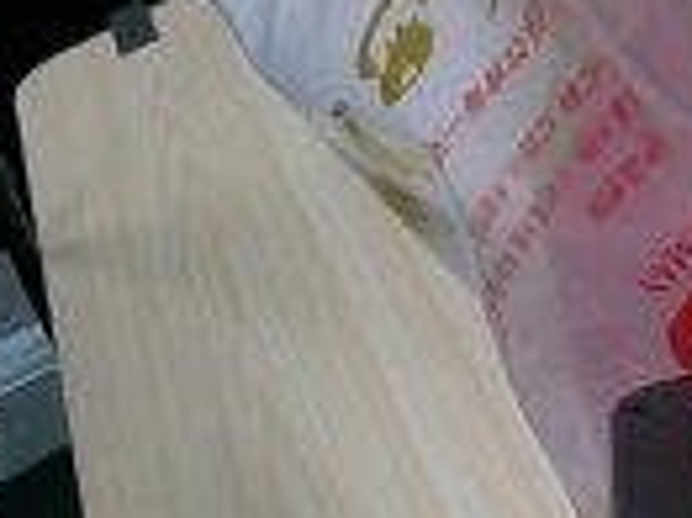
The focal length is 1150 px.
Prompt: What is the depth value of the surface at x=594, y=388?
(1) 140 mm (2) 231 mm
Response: 1

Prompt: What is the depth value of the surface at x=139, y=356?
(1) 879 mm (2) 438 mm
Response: 2

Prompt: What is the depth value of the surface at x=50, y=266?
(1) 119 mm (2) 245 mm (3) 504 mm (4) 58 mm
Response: 3

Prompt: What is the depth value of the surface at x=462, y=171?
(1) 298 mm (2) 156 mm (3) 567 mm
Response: 2

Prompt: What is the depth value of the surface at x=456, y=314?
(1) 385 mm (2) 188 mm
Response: 1

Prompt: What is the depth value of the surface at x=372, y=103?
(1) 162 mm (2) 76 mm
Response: 1

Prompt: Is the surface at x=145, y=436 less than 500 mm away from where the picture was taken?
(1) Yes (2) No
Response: 1

